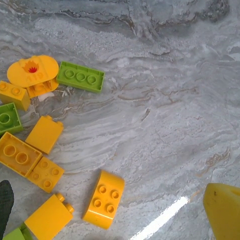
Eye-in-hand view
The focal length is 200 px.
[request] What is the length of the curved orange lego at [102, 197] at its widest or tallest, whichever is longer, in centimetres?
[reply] 6.1
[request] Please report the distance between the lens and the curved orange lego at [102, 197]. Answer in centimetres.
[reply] 22.7
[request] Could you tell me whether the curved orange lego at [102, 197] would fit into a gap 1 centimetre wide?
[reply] No
